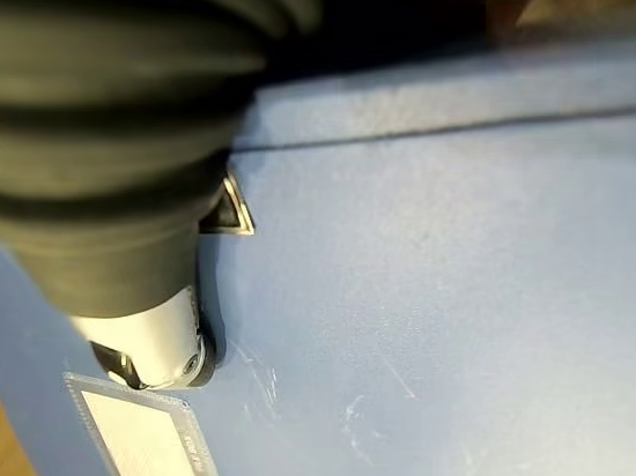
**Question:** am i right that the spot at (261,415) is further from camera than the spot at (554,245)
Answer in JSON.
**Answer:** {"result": true}

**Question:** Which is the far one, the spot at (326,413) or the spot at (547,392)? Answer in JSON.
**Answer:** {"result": "spot at (326,413)"}

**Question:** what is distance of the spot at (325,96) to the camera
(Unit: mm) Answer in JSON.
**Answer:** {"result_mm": 69}

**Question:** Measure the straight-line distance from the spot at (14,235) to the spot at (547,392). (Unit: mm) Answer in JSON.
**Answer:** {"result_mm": 112}

